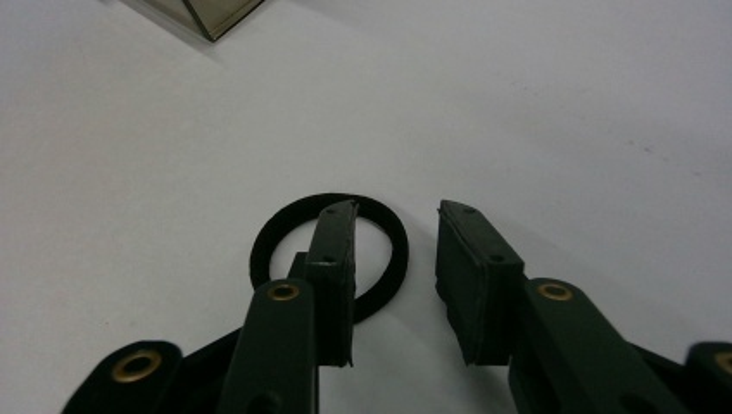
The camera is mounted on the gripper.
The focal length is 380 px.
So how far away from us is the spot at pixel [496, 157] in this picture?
The depth of the spot at pixel [496, 157] is 133 mm.
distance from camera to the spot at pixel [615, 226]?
The camera is separated from the spot at pixel [615, 226] by 115 mm.
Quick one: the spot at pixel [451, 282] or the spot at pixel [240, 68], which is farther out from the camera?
Between the spot at pixel [240, 68] and the spot at pixel [451, 282], the greater distance from the camera belongs to the spot at pixel [240, 68].
